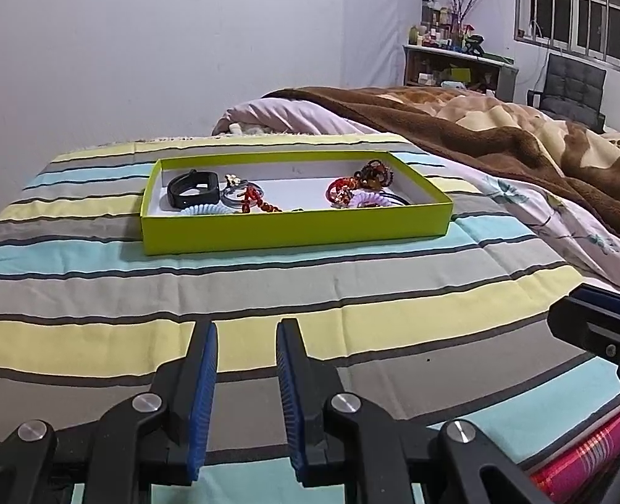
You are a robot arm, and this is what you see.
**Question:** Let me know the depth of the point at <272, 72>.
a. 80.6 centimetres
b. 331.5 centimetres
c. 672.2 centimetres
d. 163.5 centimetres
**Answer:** d.

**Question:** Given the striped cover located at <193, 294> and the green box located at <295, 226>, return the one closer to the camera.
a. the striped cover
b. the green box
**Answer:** a.

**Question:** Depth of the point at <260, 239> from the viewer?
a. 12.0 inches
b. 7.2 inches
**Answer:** a.

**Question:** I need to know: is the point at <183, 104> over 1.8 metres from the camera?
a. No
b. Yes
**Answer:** a.

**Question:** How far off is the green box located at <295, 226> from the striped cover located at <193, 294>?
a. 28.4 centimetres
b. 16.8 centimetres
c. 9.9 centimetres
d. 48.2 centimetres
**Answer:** c.

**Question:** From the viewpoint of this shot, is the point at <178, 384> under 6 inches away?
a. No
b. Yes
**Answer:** b.

